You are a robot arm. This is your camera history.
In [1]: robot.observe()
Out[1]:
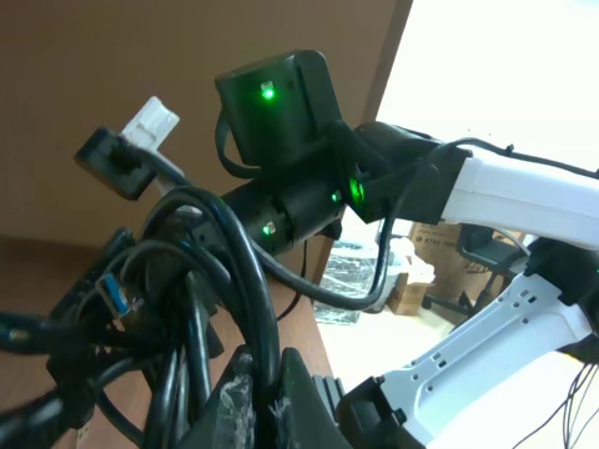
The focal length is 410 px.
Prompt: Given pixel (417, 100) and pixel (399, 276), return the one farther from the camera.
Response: Pixel (399, 276)

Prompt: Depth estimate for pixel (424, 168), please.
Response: 0.28m

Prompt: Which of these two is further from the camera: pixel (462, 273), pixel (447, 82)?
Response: Pixel (462, 273)

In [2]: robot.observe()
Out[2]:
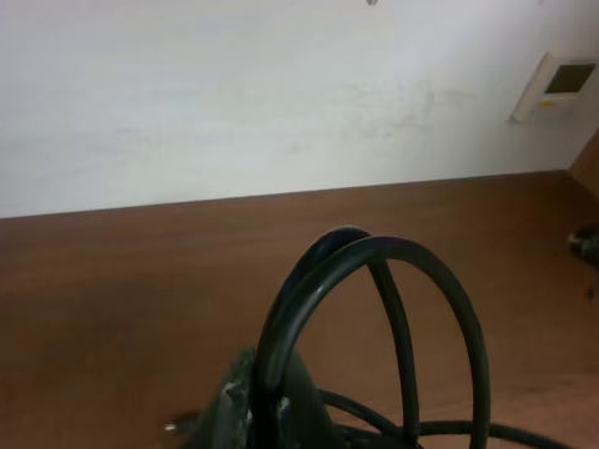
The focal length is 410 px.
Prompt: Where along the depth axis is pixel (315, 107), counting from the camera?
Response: 0.64m

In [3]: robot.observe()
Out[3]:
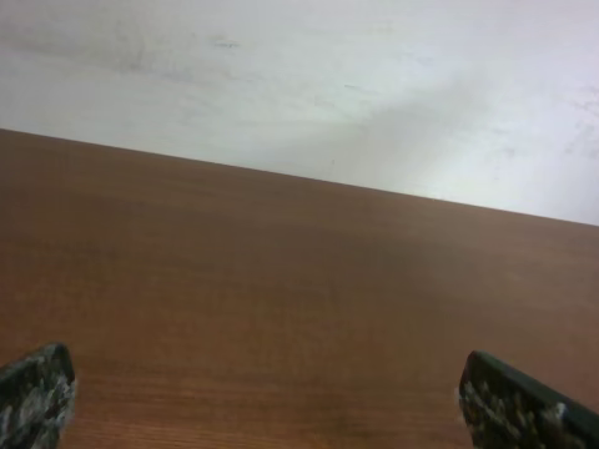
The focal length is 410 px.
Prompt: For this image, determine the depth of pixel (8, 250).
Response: 0.35m

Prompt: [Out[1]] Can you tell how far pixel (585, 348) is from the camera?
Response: 0.39m

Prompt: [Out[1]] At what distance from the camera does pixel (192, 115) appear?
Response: 0.81m

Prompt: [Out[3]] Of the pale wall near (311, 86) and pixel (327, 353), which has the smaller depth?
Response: Pixel (327, 353)

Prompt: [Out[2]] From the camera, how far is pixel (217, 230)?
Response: 0.66m

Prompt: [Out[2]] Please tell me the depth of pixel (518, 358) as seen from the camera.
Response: 0.56m

